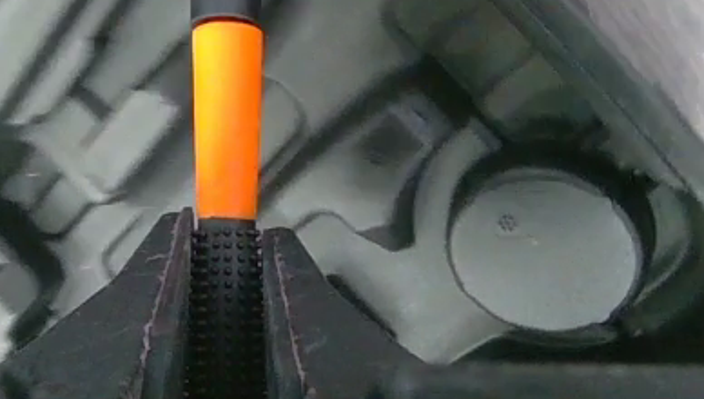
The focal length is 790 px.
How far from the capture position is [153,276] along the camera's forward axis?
110 millimetres

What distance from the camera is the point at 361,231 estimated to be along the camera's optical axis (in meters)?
0.169

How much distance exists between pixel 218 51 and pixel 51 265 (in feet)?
0.377

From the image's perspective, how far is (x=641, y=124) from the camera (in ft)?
0.453

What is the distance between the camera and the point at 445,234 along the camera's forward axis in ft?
0.541

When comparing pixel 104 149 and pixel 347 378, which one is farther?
pixel 104 149

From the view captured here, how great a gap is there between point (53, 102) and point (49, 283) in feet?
0.205

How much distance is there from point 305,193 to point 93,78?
5.5cm

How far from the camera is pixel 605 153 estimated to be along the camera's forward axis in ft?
0.499

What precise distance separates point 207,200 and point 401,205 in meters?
0.052

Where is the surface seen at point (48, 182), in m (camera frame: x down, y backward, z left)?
(-0.004, -0.202, 0.082)

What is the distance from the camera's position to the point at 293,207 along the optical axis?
0.557 feet

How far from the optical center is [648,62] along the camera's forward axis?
16.5 centimetres

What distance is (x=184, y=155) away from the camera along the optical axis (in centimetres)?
17.5

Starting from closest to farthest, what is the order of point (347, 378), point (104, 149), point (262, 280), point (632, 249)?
point (347, 378) < point (262, 280) < point (632, 249) < point (104, 149)

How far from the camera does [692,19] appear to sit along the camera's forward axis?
15.9cm

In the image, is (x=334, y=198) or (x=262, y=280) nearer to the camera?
(x=262, y=280)

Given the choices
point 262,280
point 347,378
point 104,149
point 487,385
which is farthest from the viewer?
point 104,149

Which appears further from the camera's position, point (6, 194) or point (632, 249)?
point (6, 194)

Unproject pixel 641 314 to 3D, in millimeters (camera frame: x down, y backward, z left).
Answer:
(22, -165, -56)

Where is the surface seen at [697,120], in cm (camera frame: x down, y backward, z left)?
(-1.6, -17.0, -7.0)

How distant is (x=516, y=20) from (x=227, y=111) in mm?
55

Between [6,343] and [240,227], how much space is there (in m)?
0.123
